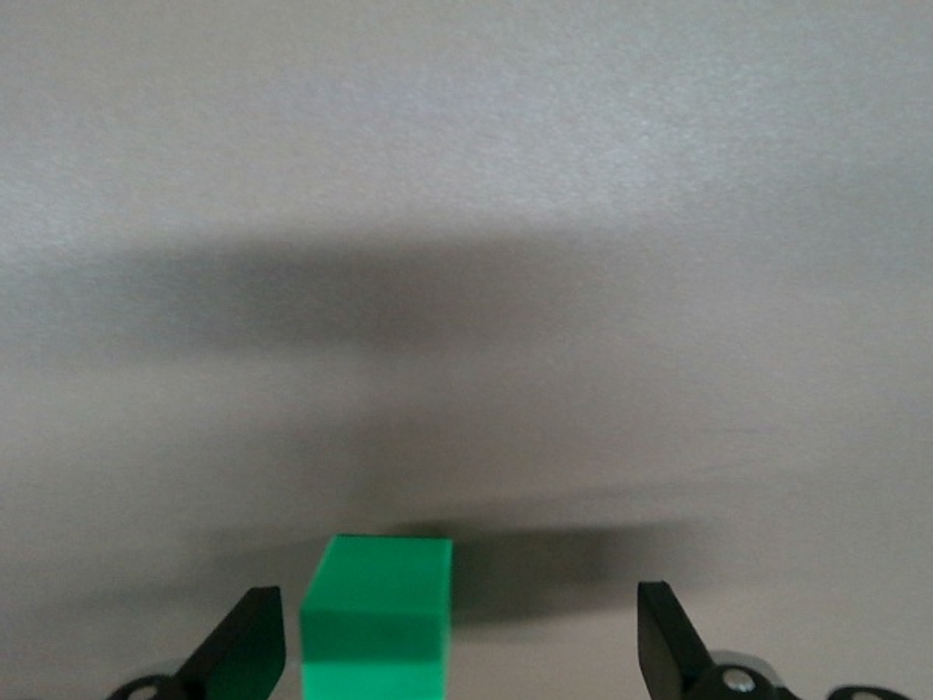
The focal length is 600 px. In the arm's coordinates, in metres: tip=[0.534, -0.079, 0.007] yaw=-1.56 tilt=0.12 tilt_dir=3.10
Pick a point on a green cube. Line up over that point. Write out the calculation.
Green cube: at (375, 610)
Going straight down, the gripper lands at: (464, 566)
Offset right in the image: about -0.020 m
Offset up in the image: about 0.008 m, ignoring height (the point only appears below the landing spot because of the viewpoint)
Image right, in the arm's axes = (cos(yaw), sin(yaw)) = (cos(-1.56), sin(-1.56)) = (0.011, -1.000)
Image up, in the arm's axes = (-sin(yaw), cos(yaw)) = (1.000, 0.011)
Move = offset right * image right + offset up * image up = -0.020 * (0.011, -1.000) + 0.008 * (1.000, 0.011) = (0.008, 0.020) m
New position = tip + move = (0.534, -0.079) + (0.008, 0.020) = (0.542, -0.059) m
Length of the move = sqrt(0.008^2 + 0.020^2) = 0.022 m
Already lined up (within 0.02 m)? 0.022 >= 0.02, so no
